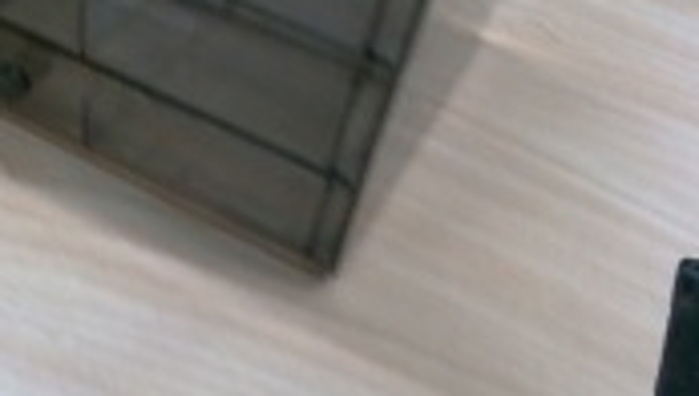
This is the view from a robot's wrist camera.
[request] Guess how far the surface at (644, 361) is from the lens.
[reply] roughly 24.5 cm
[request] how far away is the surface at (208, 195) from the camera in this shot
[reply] roughly 23.7 cm
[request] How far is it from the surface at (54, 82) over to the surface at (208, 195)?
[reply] roughly 5.3 cm
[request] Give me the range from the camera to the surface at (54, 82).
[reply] roughly 23.3 cm
